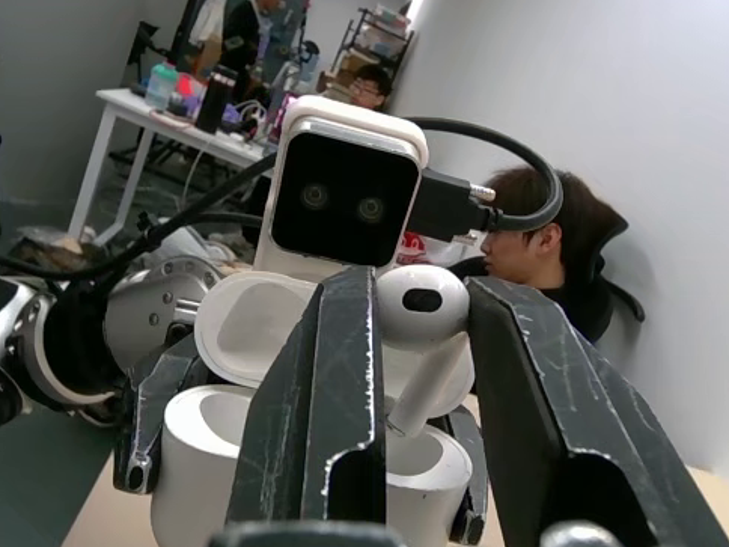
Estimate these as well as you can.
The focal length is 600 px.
The depth at the spot at pixel column 73, row 288 is 29.4 cm.
Along the camera's viewing axis, the spot at pixel column 405, row 222 is 17.6 cm out.
The depth of the spot at pixel column 494, row 273 is 117.8 cm.
